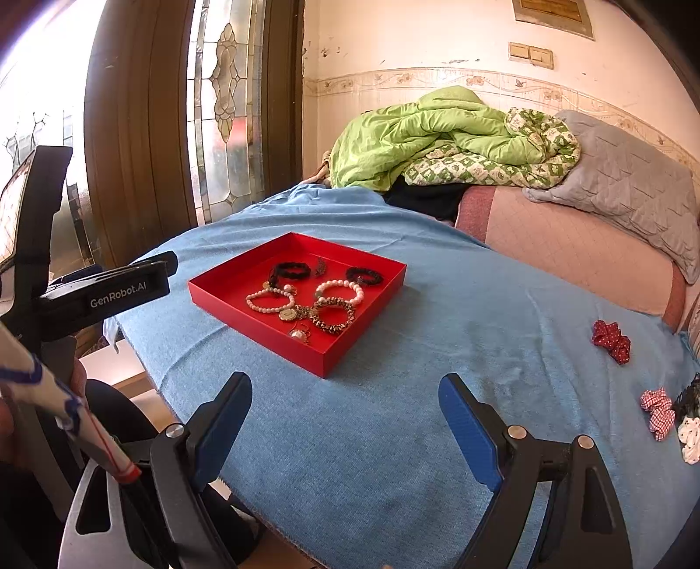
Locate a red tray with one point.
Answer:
(228, 301)

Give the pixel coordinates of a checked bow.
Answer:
(656,412)

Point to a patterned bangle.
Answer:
(334, 315)

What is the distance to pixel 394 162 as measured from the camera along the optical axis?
2.453 feet

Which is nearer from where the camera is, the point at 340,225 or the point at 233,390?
the point at 233,390

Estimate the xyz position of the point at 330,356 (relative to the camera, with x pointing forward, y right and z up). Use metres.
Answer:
(0.257, -0.015, -0.054)

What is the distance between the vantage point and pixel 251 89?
2.779 ft

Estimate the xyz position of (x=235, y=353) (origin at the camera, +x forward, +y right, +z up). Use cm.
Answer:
(28.2, -12.4, -5.8)

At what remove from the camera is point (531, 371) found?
10.62 inches

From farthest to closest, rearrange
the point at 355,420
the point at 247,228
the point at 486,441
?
1. the point at 247,228
2. the point at 355,420
3. the point at 486,441

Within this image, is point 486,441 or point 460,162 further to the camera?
point 460,162

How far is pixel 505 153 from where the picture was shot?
543 mm

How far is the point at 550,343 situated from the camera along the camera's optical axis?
1.020 feet

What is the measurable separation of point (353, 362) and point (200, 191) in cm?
101.3

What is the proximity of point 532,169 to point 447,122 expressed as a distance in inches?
11.14

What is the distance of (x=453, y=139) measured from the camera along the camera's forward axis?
68.2cm

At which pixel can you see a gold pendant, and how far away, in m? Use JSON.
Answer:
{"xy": [287, 313], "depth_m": 0.338}

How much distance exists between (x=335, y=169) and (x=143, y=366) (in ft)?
2.746

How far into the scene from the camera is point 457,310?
0.376m

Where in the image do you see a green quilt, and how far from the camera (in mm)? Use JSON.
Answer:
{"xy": [429, 131], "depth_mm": 676}

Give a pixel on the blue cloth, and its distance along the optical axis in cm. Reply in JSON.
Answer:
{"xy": [460, 350], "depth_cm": 30.6}

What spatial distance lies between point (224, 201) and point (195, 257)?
27.67 inches

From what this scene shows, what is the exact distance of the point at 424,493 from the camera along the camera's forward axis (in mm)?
162
